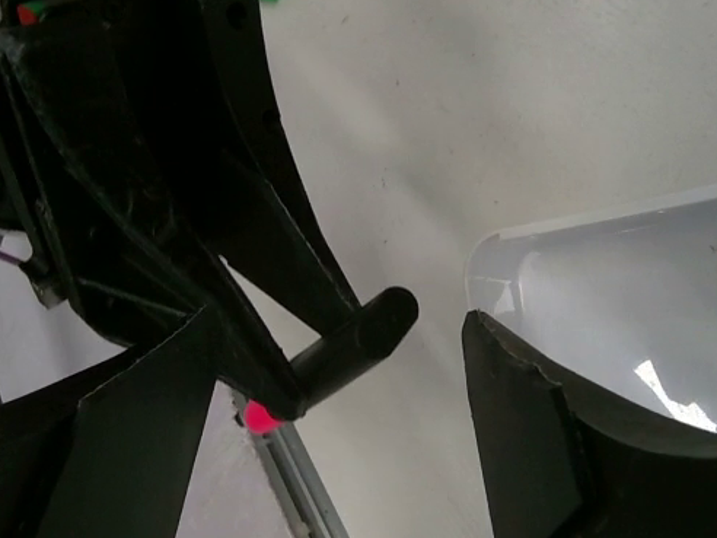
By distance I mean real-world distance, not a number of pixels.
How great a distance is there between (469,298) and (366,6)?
20.3 cm

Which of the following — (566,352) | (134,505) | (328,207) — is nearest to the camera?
(134,505)

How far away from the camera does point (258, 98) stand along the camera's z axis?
0.176 meters

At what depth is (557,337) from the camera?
9.68 inches

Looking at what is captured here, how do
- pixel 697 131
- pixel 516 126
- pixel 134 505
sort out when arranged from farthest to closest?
1. pixel 516 126
2. pixel 697 131
3. pixel 134 505

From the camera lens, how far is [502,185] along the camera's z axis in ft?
0.889

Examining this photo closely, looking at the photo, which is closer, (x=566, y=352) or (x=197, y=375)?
(x=197, y=375)

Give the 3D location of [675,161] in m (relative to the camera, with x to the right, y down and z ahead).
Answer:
(0.123, -0.042, 0.218)

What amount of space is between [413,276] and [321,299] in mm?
126

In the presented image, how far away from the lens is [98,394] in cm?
8.8

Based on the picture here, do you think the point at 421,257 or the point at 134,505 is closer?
the point at 134,505

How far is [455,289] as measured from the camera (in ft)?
0.944

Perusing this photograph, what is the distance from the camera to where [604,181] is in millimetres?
237

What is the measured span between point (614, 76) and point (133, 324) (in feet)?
0.692

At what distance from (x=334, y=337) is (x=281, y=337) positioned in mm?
231

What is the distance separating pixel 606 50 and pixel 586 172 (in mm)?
52

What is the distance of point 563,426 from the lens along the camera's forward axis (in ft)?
0.248

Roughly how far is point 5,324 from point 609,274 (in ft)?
2.850

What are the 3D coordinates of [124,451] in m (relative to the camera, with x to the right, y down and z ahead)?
(-0.037, 0.029, 0.090)

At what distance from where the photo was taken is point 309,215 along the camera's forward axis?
7.22 inches

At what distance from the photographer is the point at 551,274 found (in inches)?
9.76

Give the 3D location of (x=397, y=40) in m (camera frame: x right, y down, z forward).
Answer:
(0.022, -0.130, 0.320)
